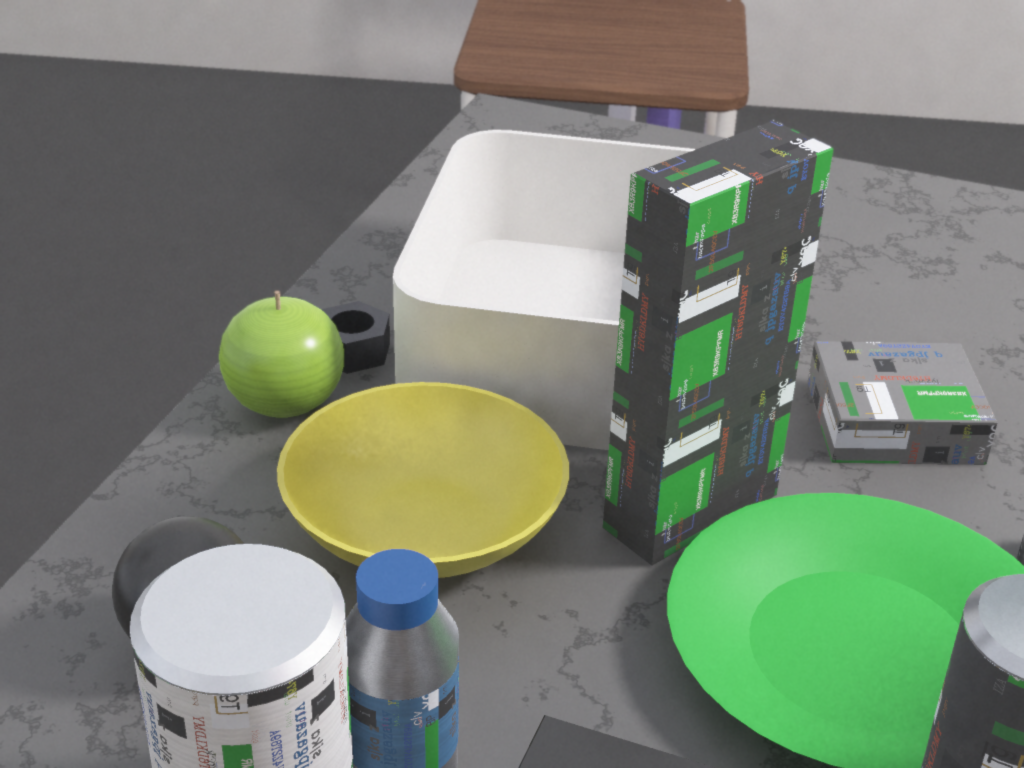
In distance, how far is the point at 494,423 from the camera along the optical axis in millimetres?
757

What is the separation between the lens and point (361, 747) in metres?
0.577

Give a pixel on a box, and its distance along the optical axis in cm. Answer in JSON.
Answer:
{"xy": [900, 403], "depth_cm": 77.5}

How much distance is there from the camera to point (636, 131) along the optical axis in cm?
109.8

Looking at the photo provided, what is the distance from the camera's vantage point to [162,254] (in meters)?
2.671

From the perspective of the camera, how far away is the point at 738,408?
694 millimetres

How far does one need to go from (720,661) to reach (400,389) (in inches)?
8.70

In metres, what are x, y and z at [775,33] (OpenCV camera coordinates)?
(0.554, -0.737, 3.162)

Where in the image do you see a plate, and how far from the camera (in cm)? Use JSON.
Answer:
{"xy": [830, 620], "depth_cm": 67.7}

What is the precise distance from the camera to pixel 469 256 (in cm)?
93.7

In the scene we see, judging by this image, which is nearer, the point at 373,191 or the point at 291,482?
the point at 291,482

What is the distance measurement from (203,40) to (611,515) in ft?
9.232

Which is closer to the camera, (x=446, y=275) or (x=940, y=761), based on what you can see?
(x=940, y=761)

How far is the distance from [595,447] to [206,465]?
200 millimetres

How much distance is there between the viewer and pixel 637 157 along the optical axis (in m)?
0.907

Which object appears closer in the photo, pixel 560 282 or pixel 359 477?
pixel 359 477

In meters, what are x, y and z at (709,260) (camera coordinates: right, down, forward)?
(0.082, -0.051, 0.625)

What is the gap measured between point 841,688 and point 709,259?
0.192 metres

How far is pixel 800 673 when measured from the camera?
0.650 meters
